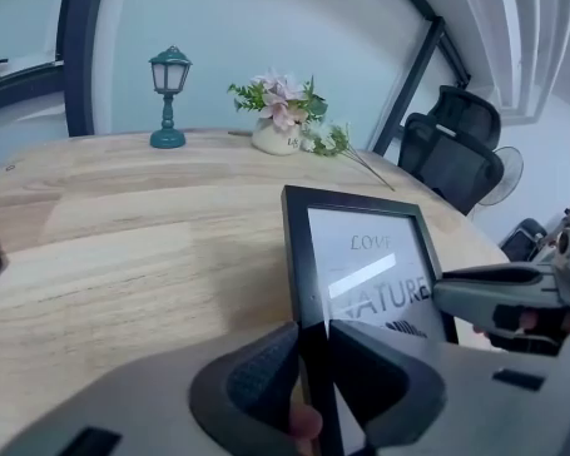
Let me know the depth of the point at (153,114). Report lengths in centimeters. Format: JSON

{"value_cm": 62.6}

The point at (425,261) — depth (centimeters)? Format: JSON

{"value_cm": 14.1}

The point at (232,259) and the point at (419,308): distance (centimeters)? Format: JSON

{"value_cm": 17.8}

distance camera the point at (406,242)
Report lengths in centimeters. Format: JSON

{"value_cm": 14.3}

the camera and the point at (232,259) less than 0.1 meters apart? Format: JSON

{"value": false}

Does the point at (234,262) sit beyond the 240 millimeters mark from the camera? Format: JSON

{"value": false}

